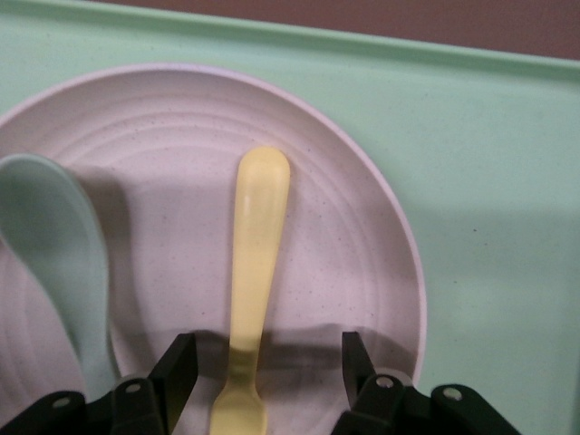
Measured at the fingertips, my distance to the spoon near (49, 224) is 10.5 centimeters.
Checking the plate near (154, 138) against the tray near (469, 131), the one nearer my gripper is the plate.
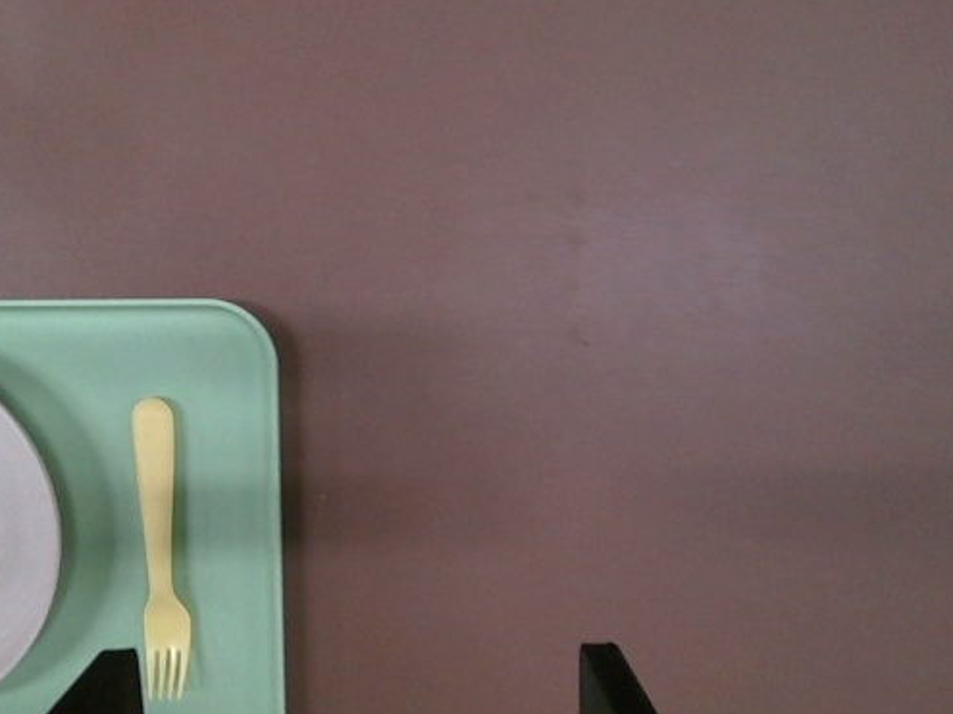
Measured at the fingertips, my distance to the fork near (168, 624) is 26.6 centimeters.
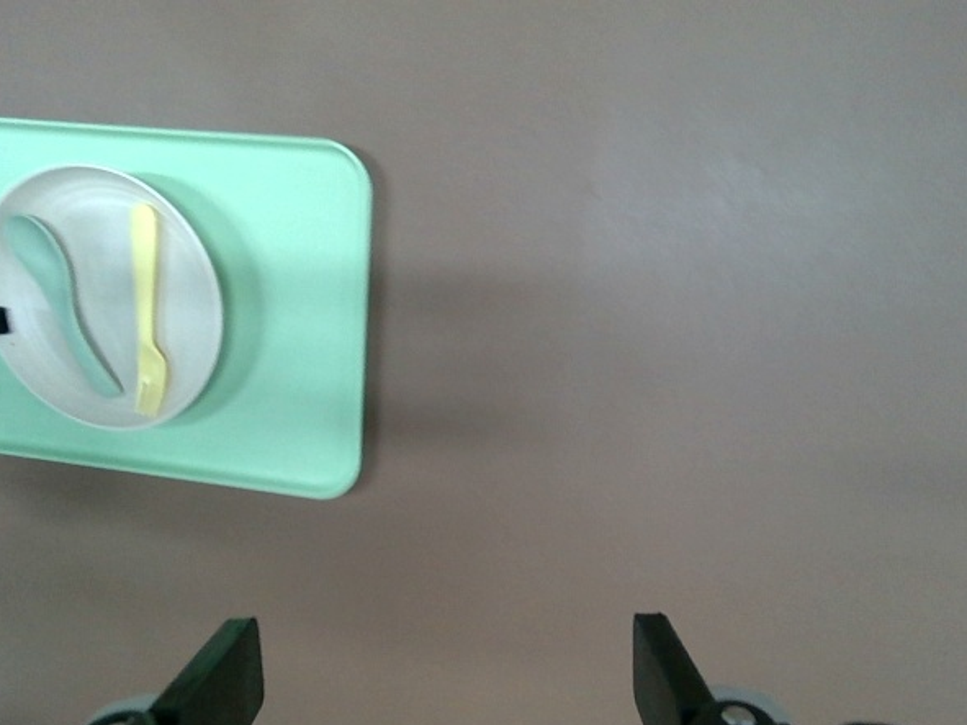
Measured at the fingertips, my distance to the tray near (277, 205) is 38.0 centimeters.
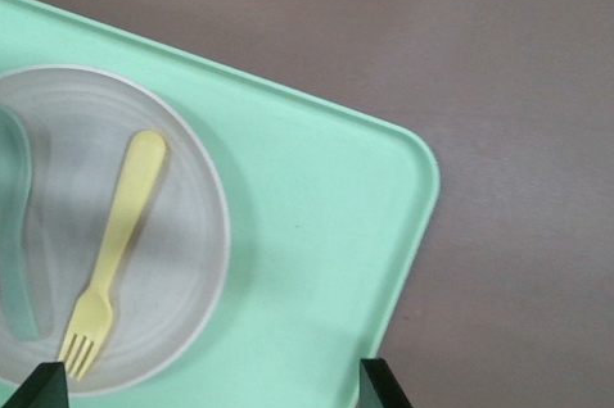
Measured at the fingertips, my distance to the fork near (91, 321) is 17.0 centimeters.
